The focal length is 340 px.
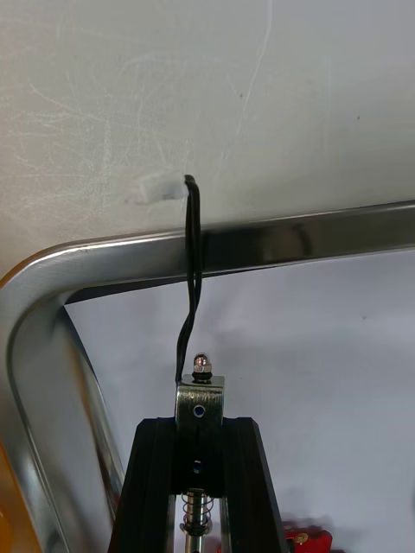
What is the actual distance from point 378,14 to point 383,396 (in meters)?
0.131

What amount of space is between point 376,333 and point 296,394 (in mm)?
38

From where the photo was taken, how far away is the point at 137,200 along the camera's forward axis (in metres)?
0.113

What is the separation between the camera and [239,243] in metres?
0.092

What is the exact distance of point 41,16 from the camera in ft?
0.323

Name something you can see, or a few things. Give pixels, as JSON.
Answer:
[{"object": "thin black cable", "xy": [191, 259]}]

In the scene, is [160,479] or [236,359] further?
[236,359]

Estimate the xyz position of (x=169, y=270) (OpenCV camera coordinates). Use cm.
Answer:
(-0.8, 0.1, 9.2)

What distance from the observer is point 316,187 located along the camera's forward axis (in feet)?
0.365

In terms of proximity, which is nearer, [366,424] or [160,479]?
[160,479]

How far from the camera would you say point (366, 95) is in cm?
10.4

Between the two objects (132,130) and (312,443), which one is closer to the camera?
(132,130)

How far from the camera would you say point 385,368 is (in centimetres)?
12.9

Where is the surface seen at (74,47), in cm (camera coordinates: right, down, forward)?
(-3.7, -6.6, 10.1)

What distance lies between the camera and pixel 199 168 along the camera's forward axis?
110mm

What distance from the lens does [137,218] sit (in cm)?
11.4

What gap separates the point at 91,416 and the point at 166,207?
83 mm
